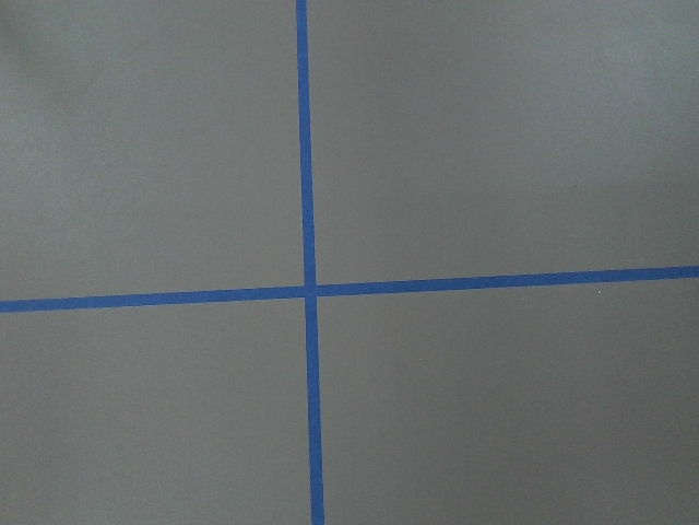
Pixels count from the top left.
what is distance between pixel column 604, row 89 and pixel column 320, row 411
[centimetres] 38.4 centimetres.
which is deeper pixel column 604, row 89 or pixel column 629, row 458 Pixel column 604, row 89.
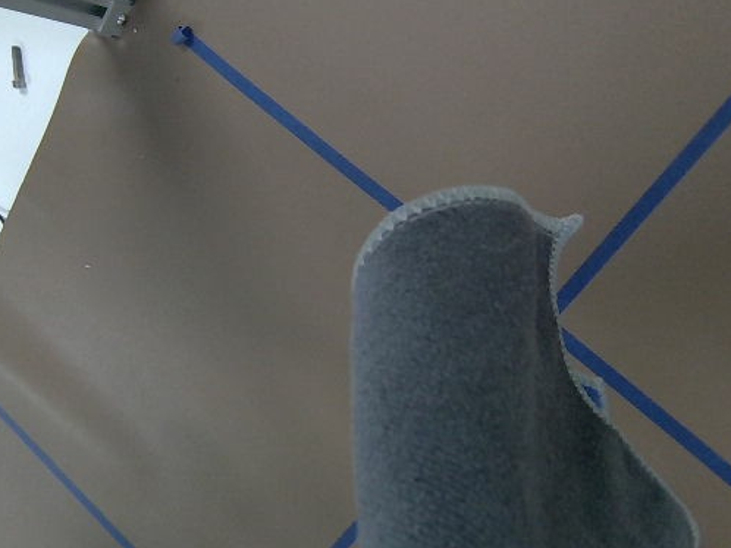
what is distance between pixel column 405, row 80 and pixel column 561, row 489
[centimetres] 30.4 centimetres.
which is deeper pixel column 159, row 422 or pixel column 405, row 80 Pixel column 159, row 422.
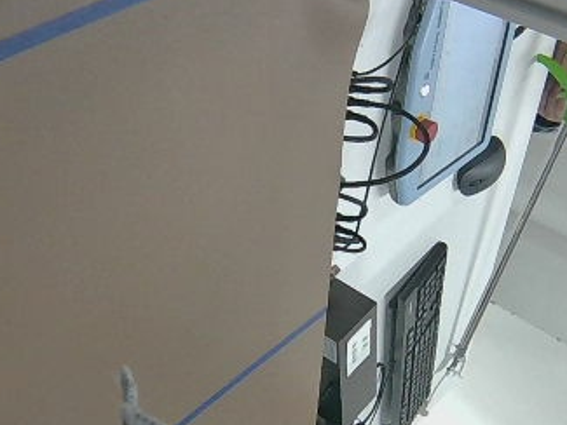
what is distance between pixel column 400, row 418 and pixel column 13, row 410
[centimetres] 107.3 centimetres.
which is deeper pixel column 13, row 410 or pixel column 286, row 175 Pixel column 286, row 175.
